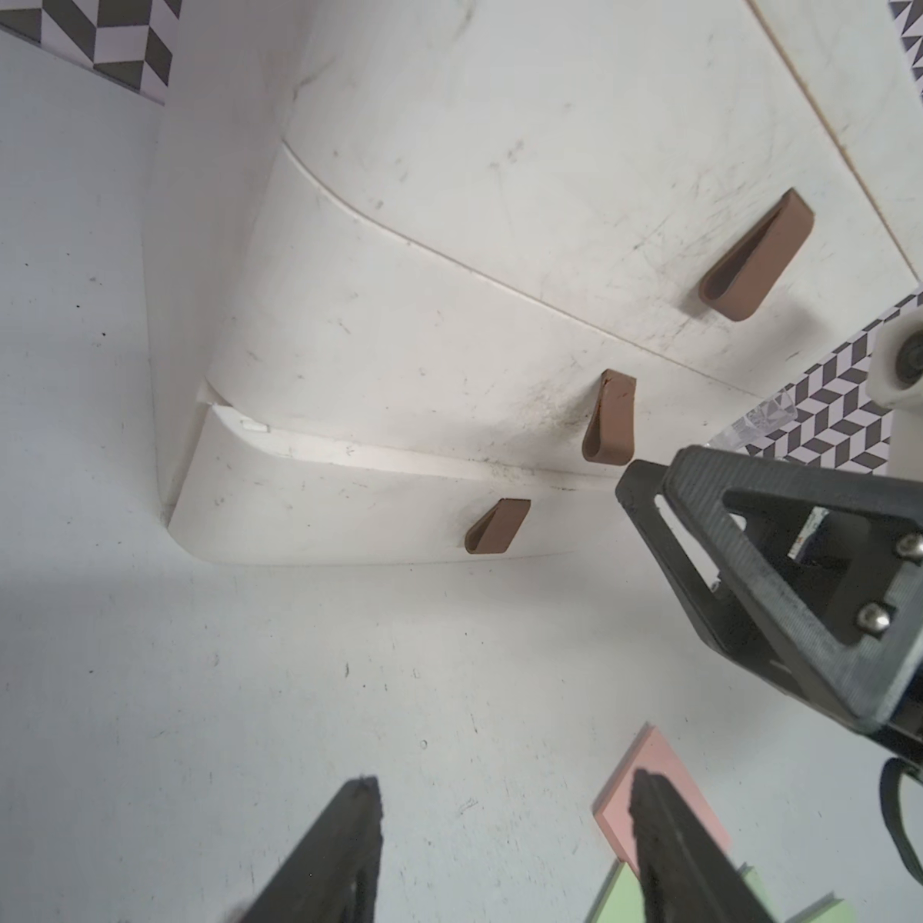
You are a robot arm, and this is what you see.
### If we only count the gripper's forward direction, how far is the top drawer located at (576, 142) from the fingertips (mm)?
77 millimeters forward.

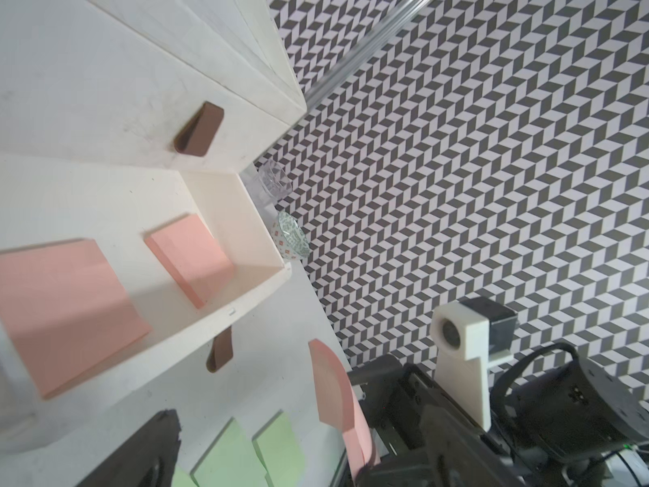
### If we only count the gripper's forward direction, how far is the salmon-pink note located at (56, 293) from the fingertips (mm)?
82 millimeters forward.

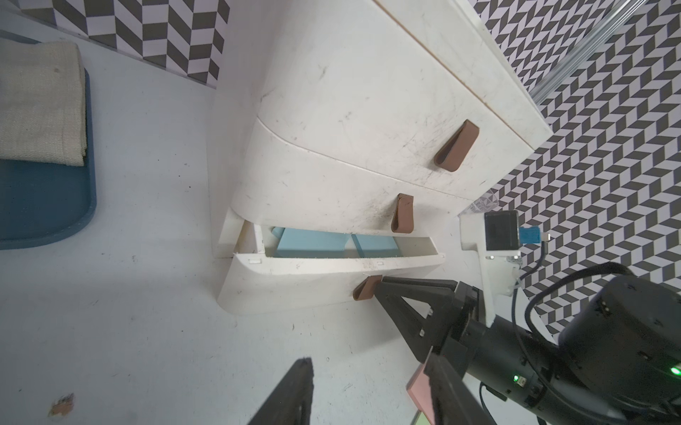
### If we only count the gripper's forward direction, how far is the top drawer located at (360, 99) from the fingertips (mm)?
85 millimeters forward.

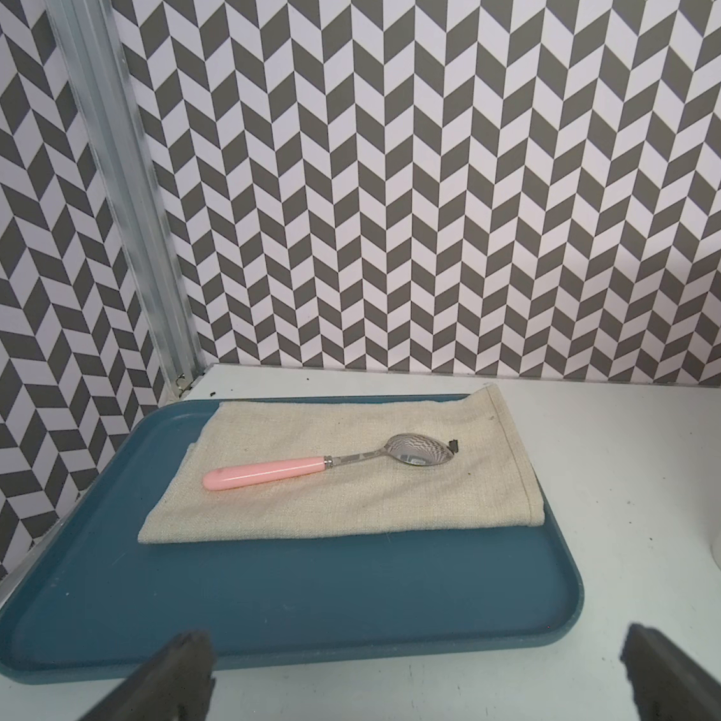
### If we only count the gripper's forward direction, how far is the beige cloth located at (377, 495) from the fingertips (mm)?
172 millimeters forward.

